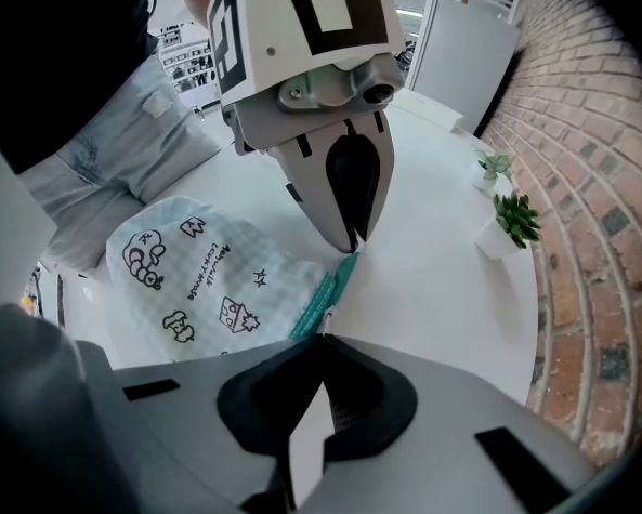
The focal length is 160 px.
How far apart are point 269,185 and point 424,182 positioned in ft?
0.792

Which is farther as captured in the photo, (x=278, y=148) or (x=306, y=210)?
(x=306, y=210)

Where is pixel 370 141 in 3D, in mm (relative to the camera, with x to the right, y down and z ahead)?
(35, -83, 99)

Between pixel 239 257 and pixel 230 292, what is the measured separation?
1.08 inches

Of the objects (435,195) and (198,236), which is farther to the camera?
(435,195)

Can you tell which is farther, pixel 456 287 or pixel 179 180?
pixel 179 180

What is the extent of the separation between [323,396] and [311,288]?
0.084m

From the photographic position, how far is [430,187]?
0.719ft

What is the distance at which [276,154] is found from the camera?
8.4cm

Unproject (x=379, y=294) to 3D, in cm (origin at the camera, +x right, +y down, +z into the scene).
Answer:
(5.2, 3.4, 13.8)

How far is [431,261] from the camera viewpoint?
0.156m

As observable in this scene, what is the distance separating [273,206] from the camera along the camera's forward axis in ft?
0.600

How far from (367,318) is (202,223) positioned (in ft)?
0.499

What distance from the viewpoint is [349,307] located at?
0.131 meters

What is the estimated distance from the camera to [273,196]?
19.1 cm

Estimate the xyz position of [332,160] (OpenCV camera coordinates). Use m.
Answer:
(0.008, -0.063, 0.097)

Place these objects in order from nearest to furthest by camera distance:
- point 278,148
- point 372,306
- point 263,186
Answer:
point 278,148 < point 372,306 < point 263,186

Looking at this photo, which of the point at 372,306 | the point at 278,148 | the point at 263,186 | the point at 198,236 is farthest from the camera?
the point at 263,186

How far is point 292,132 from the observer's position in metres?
0.076

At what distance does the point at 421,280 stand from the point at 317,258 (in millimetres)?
106

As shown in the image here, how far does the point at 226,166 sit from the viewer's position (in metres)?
0.226

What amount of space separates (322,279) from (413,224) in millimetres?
137

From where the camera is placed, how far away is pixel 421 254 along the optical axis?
0.159 metres
